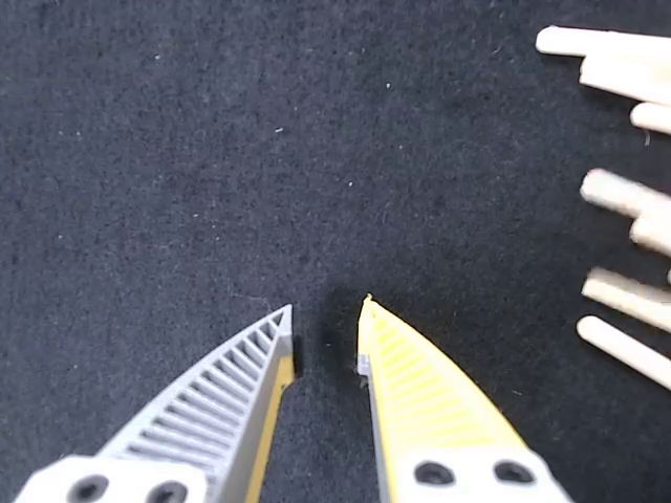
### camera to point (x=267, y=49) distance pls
approx. 5 inches

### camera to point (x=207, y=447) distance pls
approx. 3 inches

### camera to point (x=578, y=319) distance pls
approx. 5 inches

